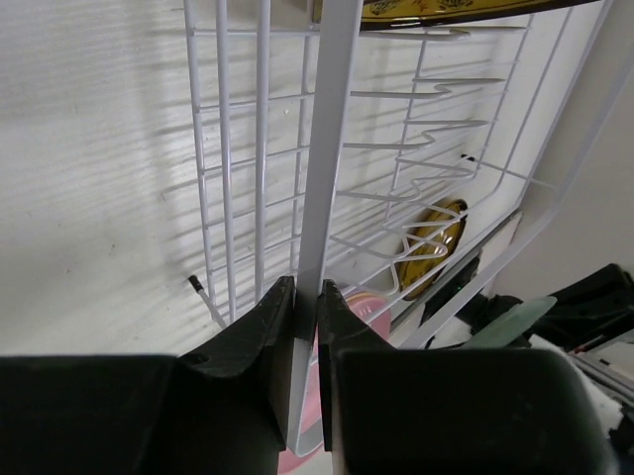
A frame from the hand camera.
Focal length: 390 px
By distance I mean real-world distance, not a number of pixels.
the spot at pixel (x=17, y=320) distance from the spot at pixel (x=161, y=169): 0.100m
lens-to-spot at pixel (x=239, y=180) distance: 0.238m
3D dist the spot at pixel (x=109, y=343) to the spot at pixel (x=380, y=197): 0.245m
